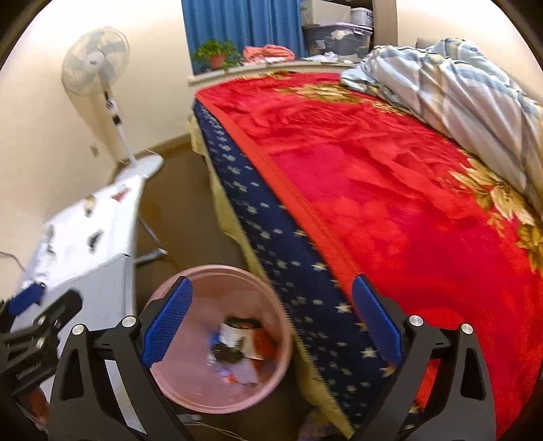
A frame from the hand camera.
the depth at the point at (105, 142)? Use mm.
1083 millimeters.
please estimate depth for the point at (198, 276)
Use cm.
34.8 centimeters.
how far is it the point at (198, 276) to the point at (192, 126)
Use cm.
73.8 centimeters.
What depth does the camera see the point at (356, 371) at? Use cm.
11.9 centimeters.
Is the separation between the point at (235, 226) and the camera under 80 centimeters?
Yes.
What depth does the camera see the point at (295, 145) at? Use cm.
27.4 centimeters.
